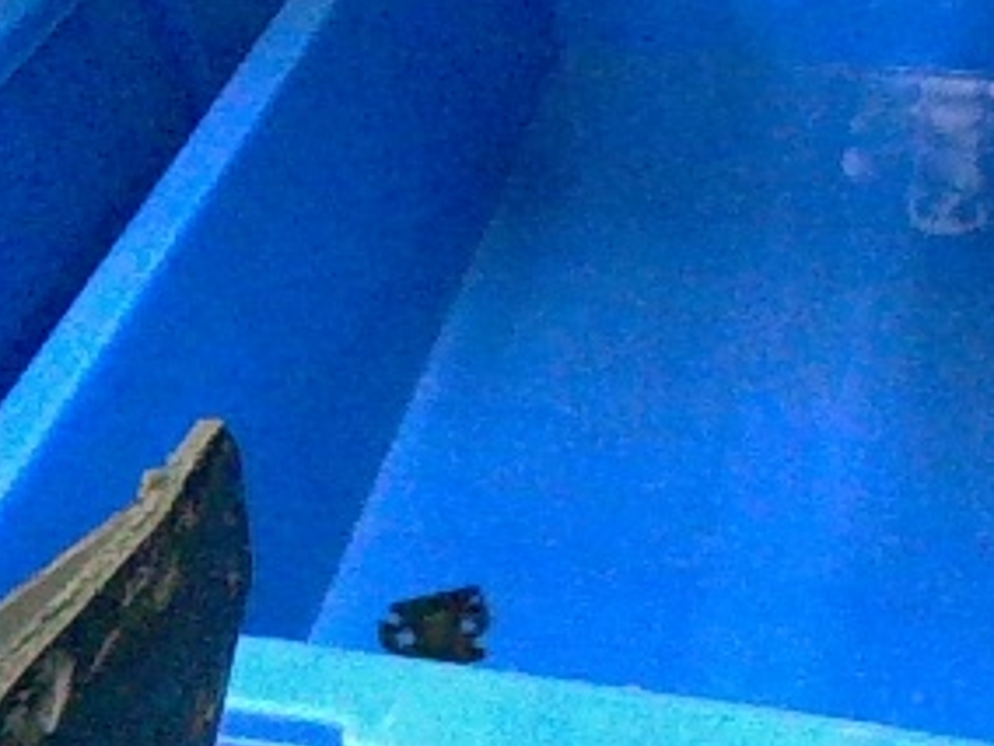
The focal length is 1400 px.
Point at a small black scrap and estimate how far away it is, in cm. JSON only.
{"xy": [439, 628], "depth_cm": 48.3}
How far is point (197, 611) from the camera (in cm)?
9.0
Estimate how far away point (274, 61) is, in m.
0.48
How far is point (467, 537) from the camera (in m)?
0.51
